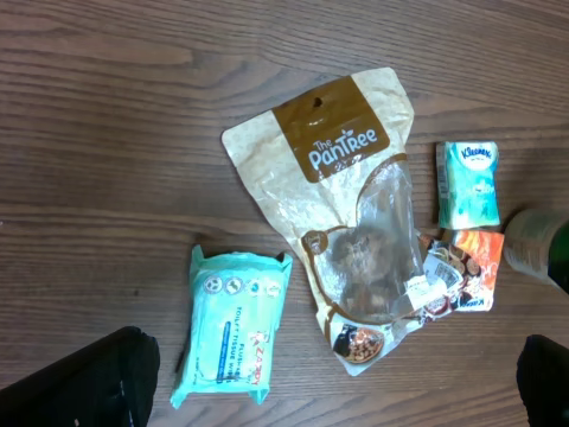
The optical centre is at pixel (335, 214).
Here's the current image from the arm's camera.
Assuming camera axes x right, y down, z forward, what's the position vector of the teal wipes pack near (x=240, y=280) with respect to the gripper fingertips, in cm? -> [-7.1, 1.6, 19.8]
